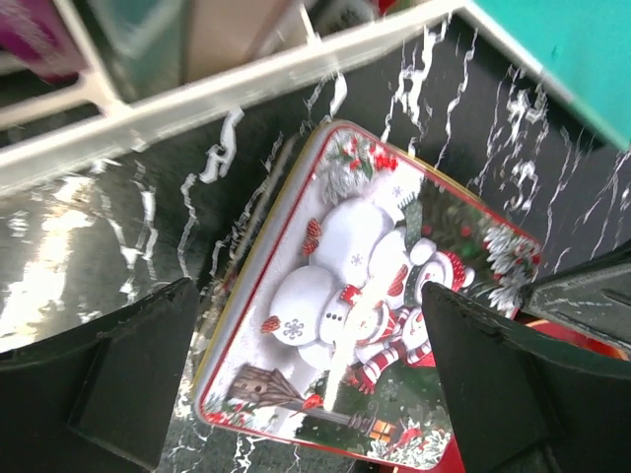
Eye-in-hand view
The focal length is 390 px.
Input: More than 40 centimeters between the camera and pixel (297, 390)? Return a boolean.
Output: False
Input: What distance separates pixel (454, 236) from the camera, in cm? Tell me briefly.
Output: Approximately 22.2 centimeters.
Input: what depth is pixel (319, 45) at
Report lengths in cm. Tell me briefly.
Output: It's roughly 15.5 centimeters from the lens.
